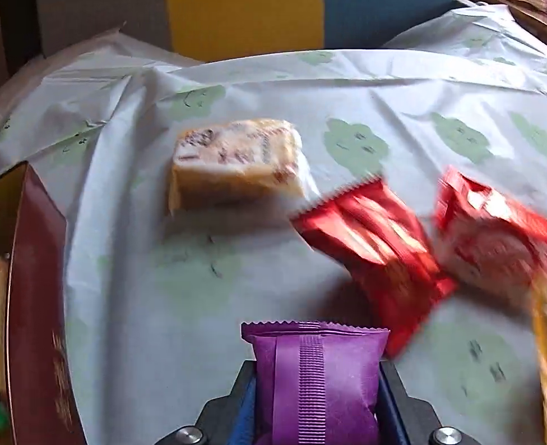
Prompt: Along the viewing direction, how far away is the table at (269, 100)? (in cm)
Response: 26.7cm

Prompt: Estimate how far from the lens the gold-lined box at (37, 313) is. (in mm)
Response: 119mm

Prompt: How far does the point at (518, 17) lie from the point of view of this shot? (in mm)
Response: 648mm

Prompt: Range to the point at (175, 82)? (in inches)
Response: 11.7in

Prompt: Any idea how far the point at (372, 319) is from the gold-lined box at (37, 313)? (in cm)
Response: 14.9cm

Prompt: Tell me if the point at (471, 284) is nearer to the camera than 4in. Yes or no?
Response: no

